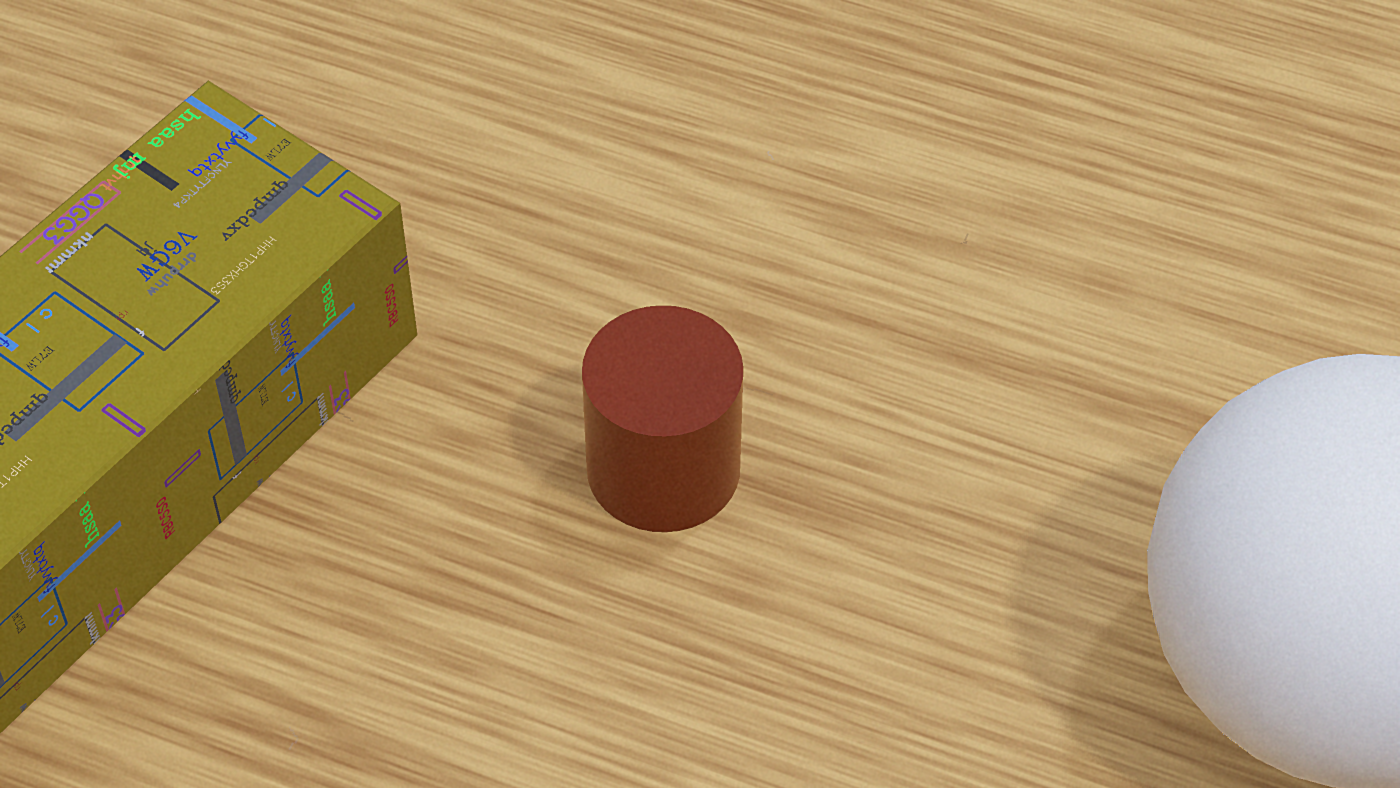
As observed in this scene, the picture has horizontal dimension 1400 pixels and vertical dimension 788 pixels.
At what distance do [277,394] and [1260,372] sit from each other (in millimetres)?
172

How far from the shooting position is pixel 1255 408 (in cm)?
41.3

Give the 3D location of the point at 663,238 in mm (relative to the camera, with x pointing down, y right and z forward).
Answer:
(-28, -7, 503)

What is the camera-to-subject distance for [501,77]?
1.724 feet

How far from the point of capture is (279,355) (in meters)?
0.45

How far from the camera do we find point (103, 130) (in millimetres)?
517

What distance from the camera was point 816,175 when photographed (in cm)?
51.2

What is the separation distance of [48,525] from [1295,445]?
0.617ft

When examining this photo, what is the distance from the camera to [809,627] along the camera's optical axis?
0.46m

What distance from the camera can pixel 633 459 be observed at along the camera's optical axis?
450 mm

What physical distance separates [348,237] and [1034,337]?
4.89 inches

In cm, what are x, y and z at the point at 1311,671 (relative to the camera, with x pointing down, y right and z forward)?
(4.0, 8.8, 39.6)

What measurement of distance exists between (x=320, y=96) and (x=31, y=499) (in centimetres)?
12.7

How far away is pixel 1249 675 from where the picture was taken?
1.322 feet

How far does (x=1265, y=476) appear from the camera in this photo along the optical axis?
0.40 meters

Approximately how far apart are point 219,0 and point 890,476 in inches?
6.62

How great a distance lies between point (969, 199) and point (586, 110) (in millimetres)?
74

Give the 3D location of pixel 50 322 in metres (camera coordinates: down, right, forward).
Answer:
(-0.011, -0.104, 0.443)
